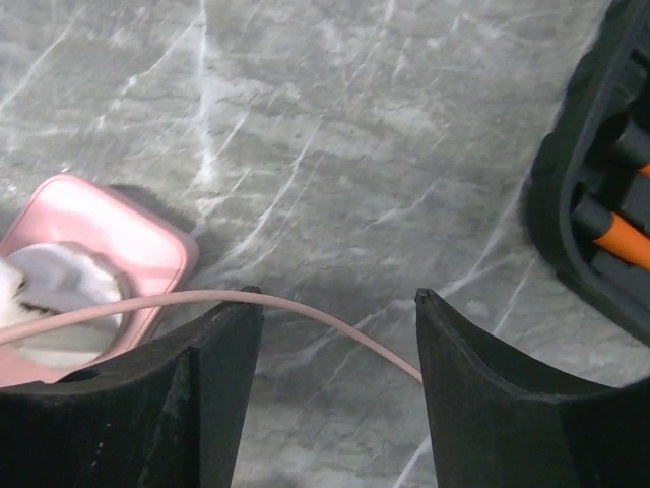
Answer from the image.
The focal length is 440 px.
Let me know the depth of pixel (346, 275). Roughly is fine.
0.16 metres

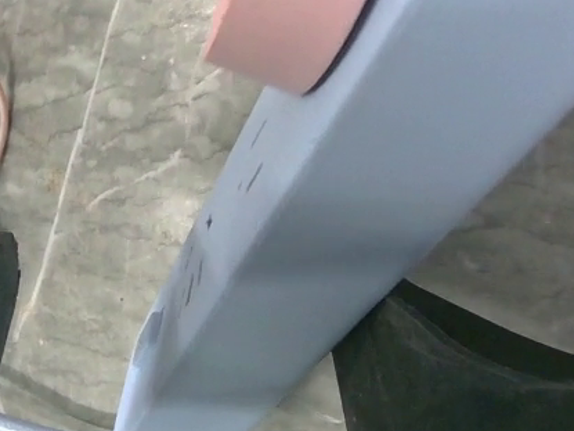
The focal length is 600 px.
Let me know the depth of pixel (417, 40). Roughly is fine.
0.07 metres

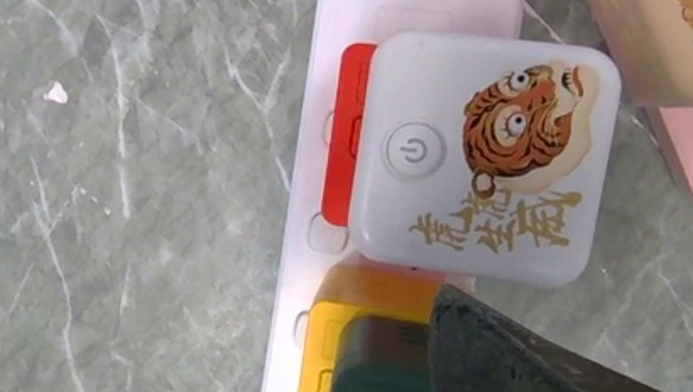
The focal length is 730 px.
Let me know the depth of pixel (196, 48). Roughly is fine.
0.33 metres

